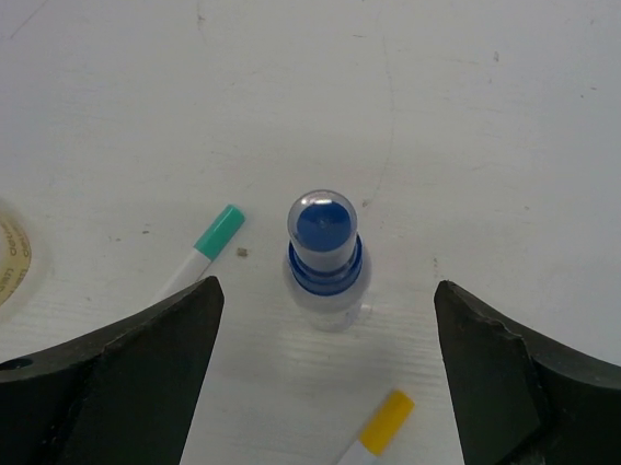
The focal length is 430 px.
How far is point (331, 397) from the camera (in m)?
0.214
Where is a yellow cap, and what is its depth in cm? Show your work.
Location: (382, 428)
Opposite edges: (367, 448), (406, 395)
Size in pixels = √((406 - 367)² + (448 - 395)²) = 66 px
Actual size ≈ 3.1 cm
Distance = focal length × actual size / size in pixels = 430 × 3.1 / 66 = 20.2 cm
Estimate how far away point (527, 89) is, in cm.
26.6
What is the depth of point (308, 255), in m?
0.112
